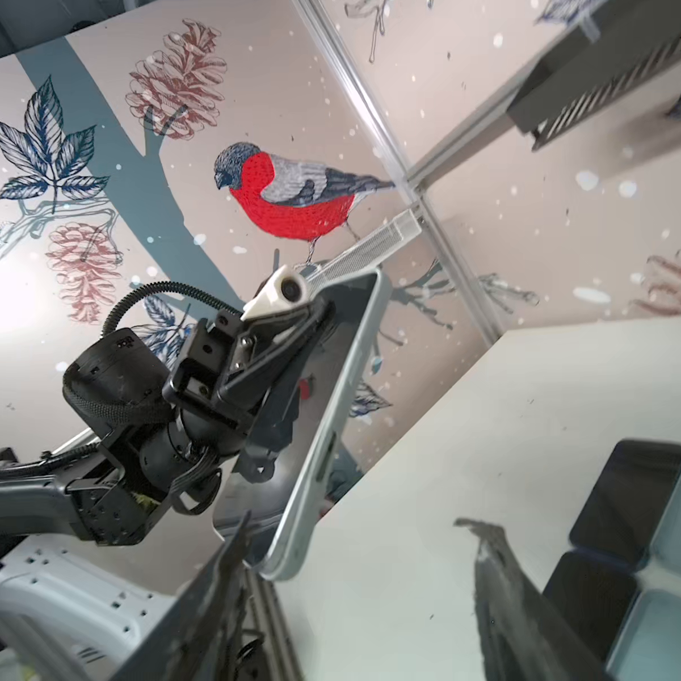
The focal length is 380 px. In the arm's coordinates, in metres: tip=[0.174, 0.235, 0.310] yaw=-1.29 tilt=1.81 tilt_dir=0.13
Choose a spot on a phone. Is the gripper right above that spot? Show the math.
Phone: at (335, 412)
Going straight down, the gripper lands: below the picture
Offset right in the picture ~ -0.007 m
Offset up in the picture ~ 0.082 m
Picture right, in the arm's axes = (cos(yaw), sin(yaw)) = (cos(-1.29), sin(-1.29)) = (0.277, -0.961)
Picture up, in the arm's axes = (-sin(yaw), cos(yaw)) = (0.961, 0.277)
Move = offset right * picture right + offset up * picture up = -0.007 * (0.277, -0.961) + 0.082 * (0.961, 0.277) = (0.077, 0.029) m
Goal = tip + move = (0.174, 0.235) + (0.077, 0.029) = (0.251, 0.264) m
Length of the move = sqrt(0.077**2 + 0.029**2) = 0.082 m
Lined up (within 0.02 m)? 0.082 >= 0.02, so no
